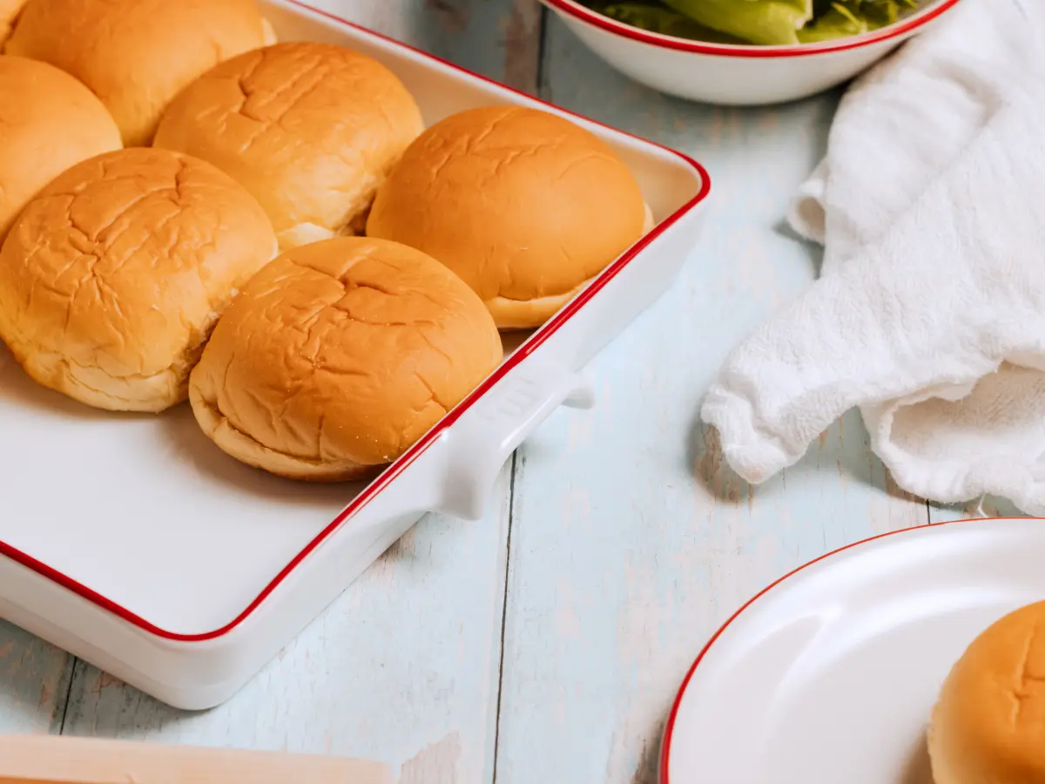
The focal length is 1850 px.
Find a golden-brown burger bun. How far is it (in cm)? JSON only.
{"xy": [340, 360], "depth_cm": 58.9}
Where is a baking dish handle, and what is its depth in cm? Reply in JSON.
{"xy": [502, 429], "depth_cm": 58.5}
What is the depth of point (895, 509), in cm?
63.1
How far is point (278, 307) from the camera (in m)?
0.604
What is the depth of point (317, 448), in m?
0.589
